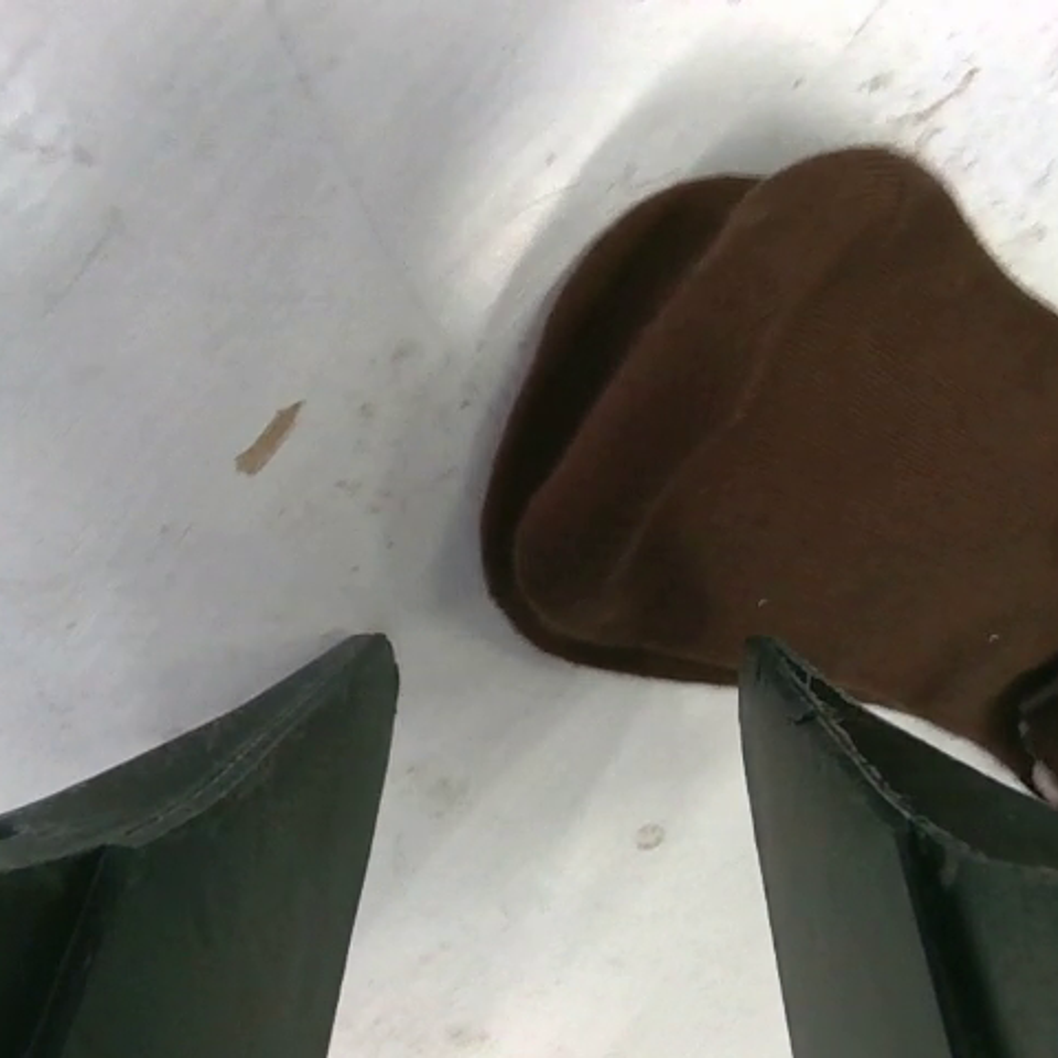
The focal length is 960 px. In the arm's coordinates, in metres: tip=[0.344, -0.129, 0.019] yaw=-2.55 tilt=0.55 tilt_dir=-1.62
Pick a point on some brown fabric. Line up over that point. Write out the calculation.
Brown fabric: at (840, 461)
Spot straight below the gripper: (545, 625)
Error right in the picture ~ 0.053 m
Error up in the picture ~ 0.022 m
Picture right, in the arm's axes = (cos(yaw), sin(yaw)) = (cos(-2.55), sin(-2.55)) = (-0.830, -0.558)
Picture up, in the arm's axes = (-sin(yaw), cos(yaw)) = (0.558, -0.830)
Move = error right * picture right + error up * picture up = 0.053 * (-0.830, -0.558) + 0.022 * (0.558, -0.830) = (-0.032, -0.048) m
Target = tip + move = (0.344, -0.129) + (-0.032, -0.048) = (0.312, -0.177) m
Length of the move = sqrt((-0.032)**2 + (-0.048)**2) = 0.058 m
Lined up to begin with (within 0.02 m)? 0.058 >= 0.02, so no
